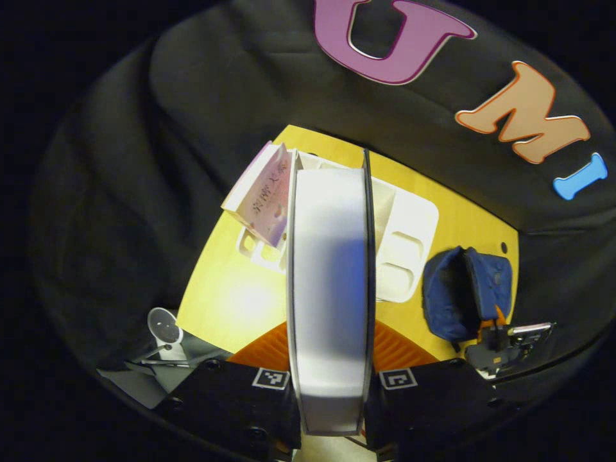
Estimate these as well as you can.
Please compare the blue schoolbag at (464, 292) and the spot at (266, 121) and say which is nearer to the camera. Tell me briefly.
Answer: Closer: the blue schoolbag at (464, 292)
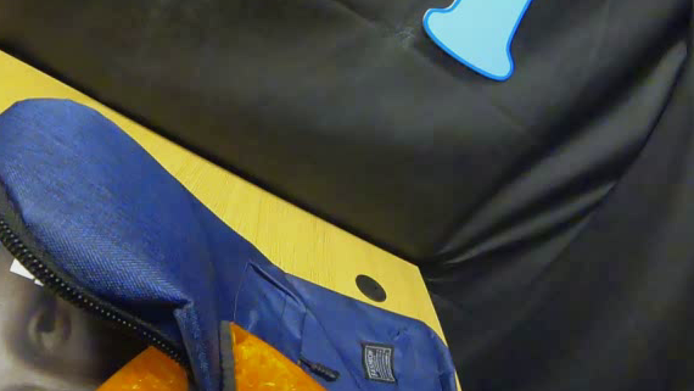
Please compare the draped black cloth wall at (195, 81) and the spot at (542, 130) and say which is nearer to the camera. Tell me briefly.
Answer: Closer: the draped black cloth wall at (195, 81)
